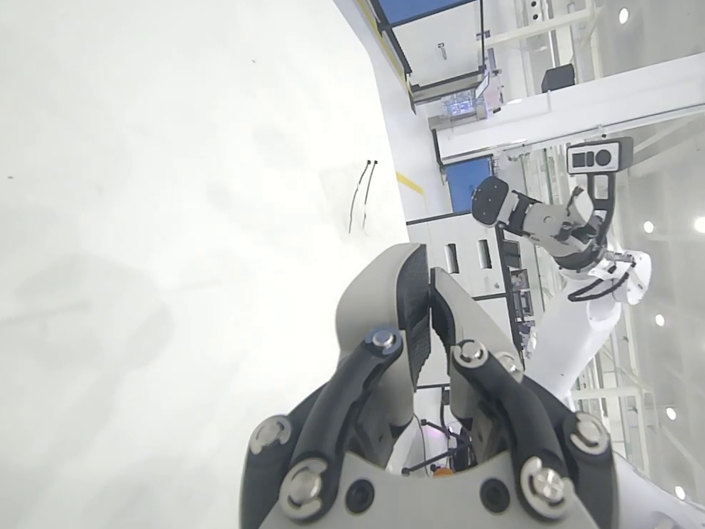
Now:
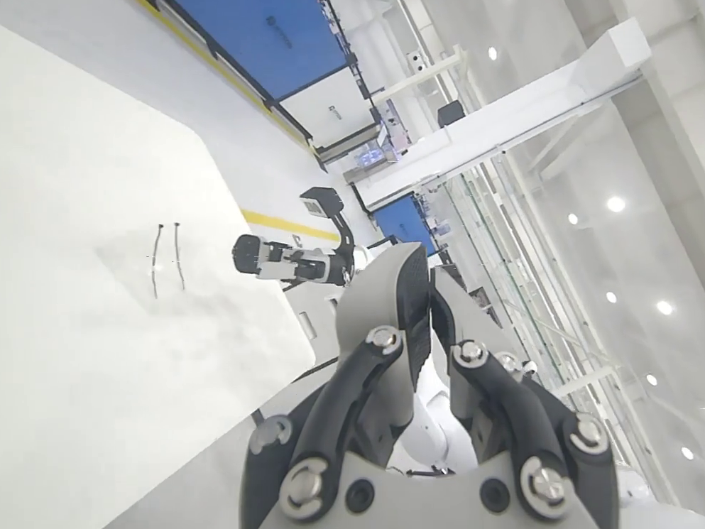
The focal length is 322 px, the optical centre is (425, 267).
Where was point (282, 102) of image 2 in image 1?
[395, 28]
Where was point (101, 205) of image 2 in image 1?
[320, 126]
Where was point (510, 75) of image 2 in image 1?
[636, 47]
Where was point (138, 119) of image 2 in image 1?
[342, 33]
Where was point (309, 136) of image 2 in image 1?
[409, 71]
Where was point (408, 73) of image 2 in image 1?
[521, 21]
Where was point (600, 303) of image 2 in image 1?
[646, 323]
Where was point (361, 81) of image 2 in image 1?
[481, 21]
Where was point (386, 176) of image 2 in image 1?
[471, 131]
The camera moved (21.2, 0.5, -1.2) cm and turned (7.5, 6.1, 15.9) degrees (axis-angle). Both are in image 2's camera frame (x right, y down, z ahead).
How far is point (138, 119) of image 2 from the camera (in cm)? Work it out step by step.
Same point in image 1: (342, 33)
Lens distortion: small
With the camera's turn undone = (342, 33) rotated by (-7.5, -6.1, -15.9) degrees = (259, 118)
Shift in x = 259 - 138 = 121 px
Pixels from centre = 259 - 425 = -166 px
Depth = (focal length · move right - pixels from centre · move ahead) / shift = (322 · 21.2 - (-166) · (-1.2)) / 121 = (6826.4 - 199.2) / 121 = 6627.2 / 121 = 54.8 cm
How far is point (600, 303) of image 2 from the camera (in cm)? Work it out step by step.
Same point in image 1: (646, 323)
Lens distortion: small
With the camera's turn undone = (646, 323) rotated by (-7.5, -6.1, -15.9) degrees = (615, 306)
Shift in x = 615 - 600 = 15 px
Pixels from centre = 615 - 425 = 190 px
Depth = (focal length · move right - pixels from centre · move ahead) / shift = (322 · 21.2 - 190 · (-1.2)) / 15 = (6826.4 - (-228)) / 15 = 7054.4 / 15 = 470.3 cm
